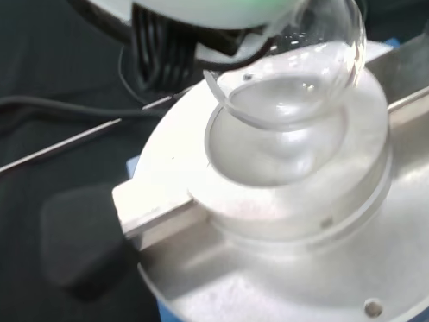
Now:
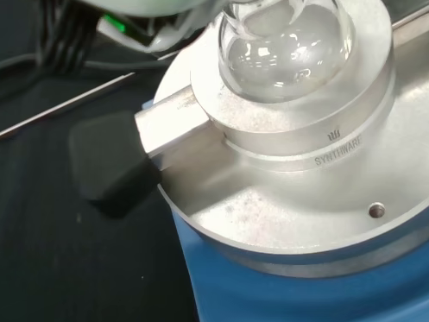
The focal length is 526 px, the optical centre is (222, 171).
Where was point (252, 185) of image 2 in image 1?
[238, 269]
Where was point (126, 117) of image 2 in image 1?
[104, 192]
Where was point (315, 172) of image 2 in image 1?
[306, 259]
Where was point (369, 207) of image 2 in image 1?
[364, 304]
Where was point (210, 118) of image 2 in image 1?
[193, 199]
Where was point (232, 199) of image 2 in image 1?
[216, 285]
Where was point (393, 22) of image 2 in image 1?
[388, 104]
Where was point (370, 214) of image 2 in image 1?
[366, 312]
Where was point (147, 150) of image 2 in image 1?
[124, 230]
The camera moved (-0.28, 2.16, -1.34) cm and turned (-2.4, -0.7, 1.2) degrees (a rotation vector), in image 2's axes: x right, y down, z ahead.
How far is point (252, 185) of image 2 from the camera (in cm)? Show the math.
Same point in image 1: (238, 269)
Lens distortion: small
Corrected for the turn = (238, 269) rotated by (2.4, 0.7, -1.2) degrees = (246, 246)
Disparity in y = 246 - 185 = 61 px
Pixels from centre = 246 - 171 = 75 px
Depth = (focal length × move down - pixels from centre × move ahead) / disparity = (526 × 2.16 - 75 × (-1.34)) / 61 = (1136.16 - (-100.5)) / 61 = 1236.66 / 61 = 20.3 cm
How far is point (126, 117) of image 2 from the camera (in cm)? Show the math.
Same point in image 1: (104, 192)
Lens distortion: small
Corrected for the turn = (104, 192) rotated by (2.4, 0.7, -1.2) degrees = (111, 172)
Disparity in y = 172 - 117 = 55 px
Pixels from centre = 172 - 171 = 1 px
Depth = (focal length × move down - pixels from centre × move ahead) / disparity = (526 × 2.16 - 1 × (-1.34)) / 55 = (1136.16 - (-1.34)) / 55 = 1137.5 / 55 = 20.7 cm
